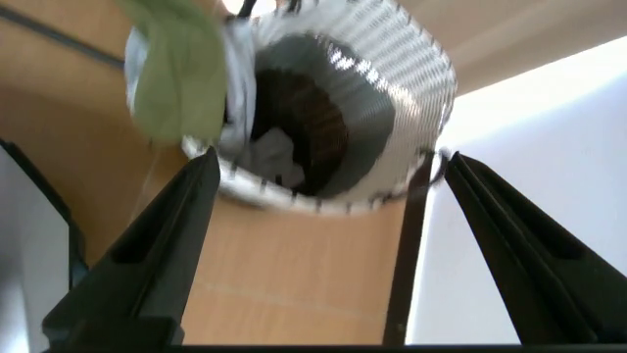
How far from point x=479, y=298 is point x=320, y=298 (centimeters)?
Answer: 41
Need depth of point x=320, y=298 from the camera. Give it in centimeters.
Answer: 90
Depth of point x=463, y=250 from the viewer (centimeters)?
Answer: 88
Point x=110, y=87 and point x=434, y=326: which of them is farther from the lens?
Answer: point x=434, y=326
